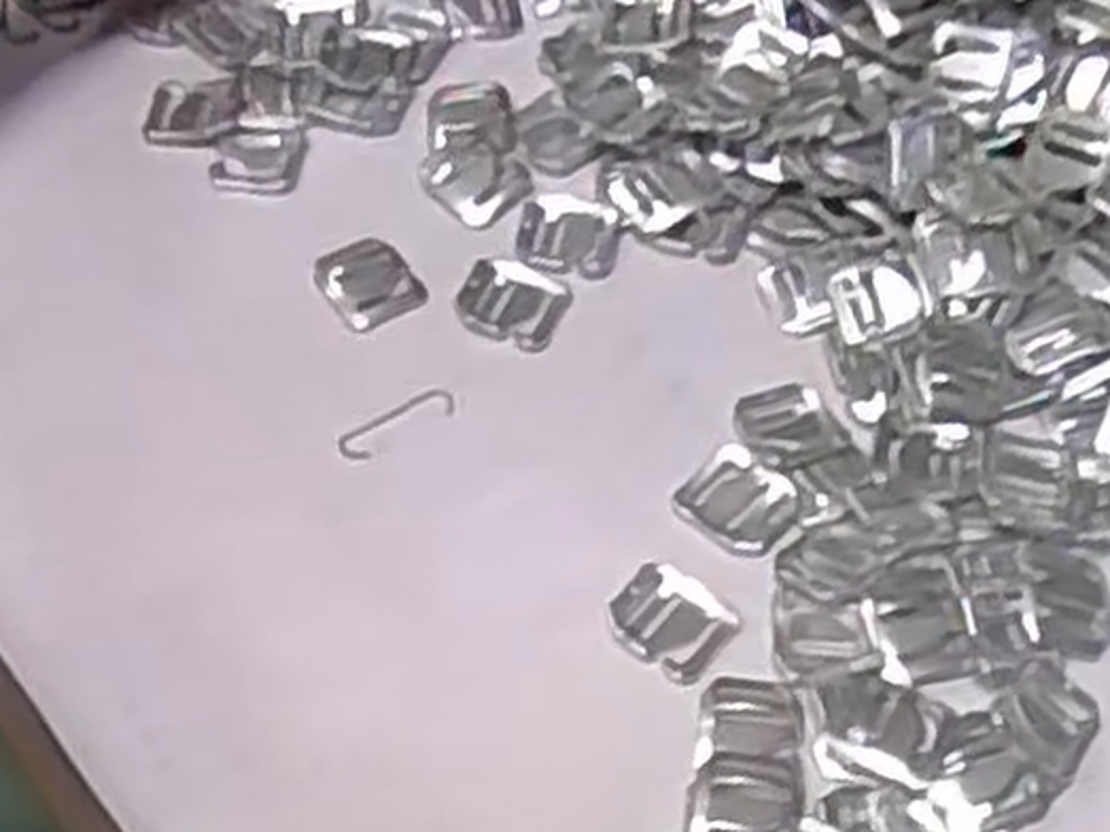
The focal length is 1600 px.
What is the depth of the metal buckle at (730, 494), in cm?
50.8
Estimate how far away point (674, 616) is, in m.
0.483
